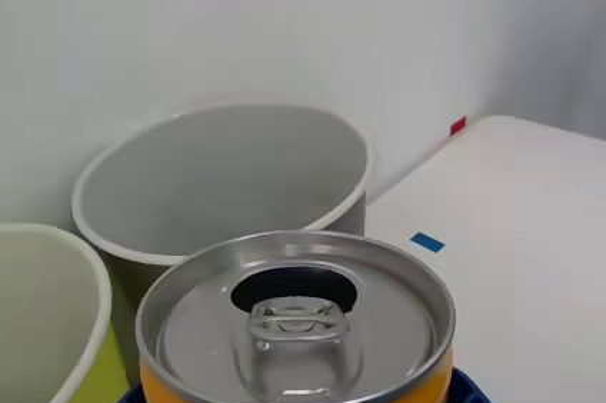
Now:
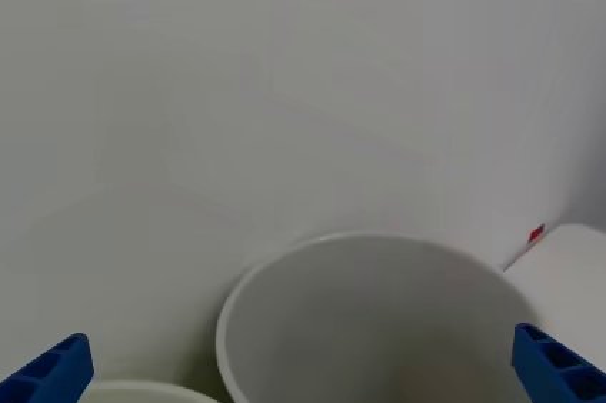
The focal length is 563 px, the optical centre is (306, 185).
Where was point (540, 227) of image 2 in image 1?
[462, 120]
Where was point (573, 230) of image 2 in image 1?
[496, 121]
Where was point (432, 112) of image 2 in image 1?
out of view
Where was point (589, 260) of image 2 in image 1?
[507, 145]
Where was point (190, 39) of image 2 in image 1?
out of view
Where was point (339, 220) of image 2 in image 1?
[209, 101]
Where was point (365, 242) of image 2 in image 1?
[230, 115]
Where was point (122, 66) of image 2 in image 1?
out of view
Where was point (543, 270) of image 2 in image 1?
[462, 158]
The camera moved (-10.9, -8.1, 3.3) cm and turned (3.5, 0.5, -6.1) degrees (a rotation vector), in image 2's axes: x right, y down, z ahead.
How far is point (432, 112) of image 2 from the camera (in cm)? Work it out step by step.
In image 1: out of view, so can't triangulate
Depth ≈ 49.5 cm
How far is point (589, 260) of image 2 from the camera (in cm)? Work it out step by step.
In image 1: (507, 145)
Lens distortion: small
Without the rotation = (507, 145) rotated by (-3.5, -0.5, 6.1) degrees = (502, 201)
Disparity in x = 502 − 589 = -87 px
Pixels from centre = 502 − 306 = 196 px
Depth = (focal length × move right − pixels from centre × move ahead) ÷ disparity = (563 × (-10.9) − 196 × 3.3) ÷ (-87) = (-6136.7 − 646.8) ÷ (-87) = -6783.5 ÷ (-87) = 78.0 cm
